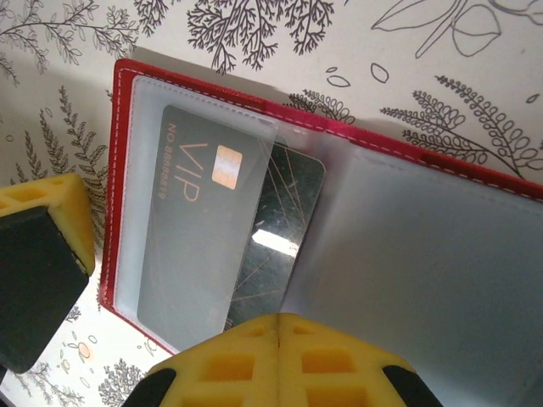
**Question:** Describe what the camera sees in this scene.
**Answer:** An open red holder with clear plastic pockets lies on a white surface printed with dark plant drawings. A dark card marked VIP is tucked partly into the left pocket, and the right side looks empty. Yellow and black gripper parts show at the left and bottom edges.

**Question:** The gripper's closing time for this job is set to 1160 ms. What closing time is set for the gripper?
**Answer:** 1160 ms

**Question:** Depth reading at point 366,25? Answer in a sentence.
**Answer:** The camera is separated from point 366,25 by 79 mm.

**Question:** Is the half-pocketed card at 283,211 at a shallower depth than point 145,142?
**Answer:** yes

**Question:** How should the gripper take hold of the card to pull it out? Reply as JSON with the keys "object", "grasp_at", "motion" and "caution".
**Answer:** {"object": "dark card", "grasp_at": "the exposed edge outside the clear pocket", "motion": "slide it out of the pocket toward the middle of the holder", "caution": "grip gently so the card does not bend and the plastic does not tear"}

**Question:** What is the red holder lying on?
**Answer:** The red holder is lying on a white surface with a printed plant pattern.

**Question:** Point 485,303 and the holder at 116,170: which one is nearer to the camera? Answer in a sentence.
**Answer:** Out of point 485,303 and the holder at 116,170, closest to the camera is point 485,303.

